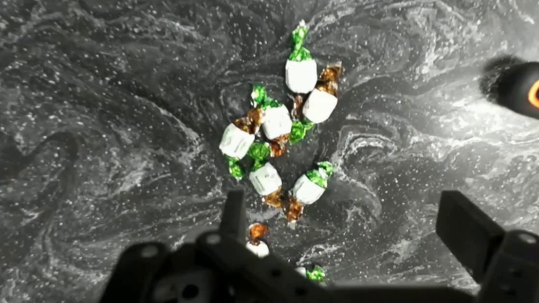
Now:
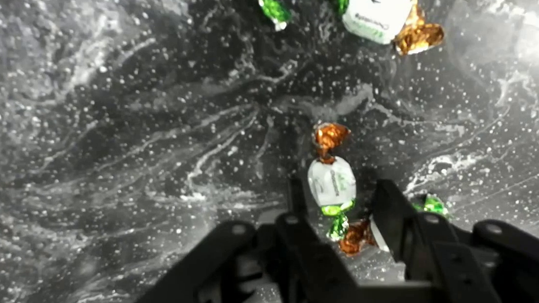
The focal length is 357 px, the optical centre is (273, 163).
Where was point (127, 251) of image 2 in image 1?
hidden
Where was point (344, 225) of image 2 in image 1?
hidden
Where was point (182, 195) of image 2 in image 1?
hidden
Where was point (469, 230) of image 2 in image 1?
[335, 286]
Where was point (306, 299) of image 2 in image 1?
on the gripper
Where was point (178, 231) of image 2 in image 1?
hidden
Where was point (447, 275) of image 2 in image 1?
on the gripper
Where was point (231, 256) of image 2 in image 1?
on the gripper
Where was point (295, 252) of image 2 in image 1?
on the gripper
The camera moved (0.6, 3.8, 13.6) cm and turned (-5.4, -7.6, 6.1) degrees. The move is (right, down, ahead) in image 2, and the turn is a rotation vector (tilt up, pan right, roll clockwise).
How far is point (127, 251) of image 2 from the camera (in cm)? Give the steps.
In image 1: hidden, so can't triangulate
Depth by eye: about 19.3 cm
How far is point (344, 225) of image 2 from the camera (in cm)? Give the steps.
In image 1: hidden, so can't triangulate
Depth by eye: about 18.5 cm
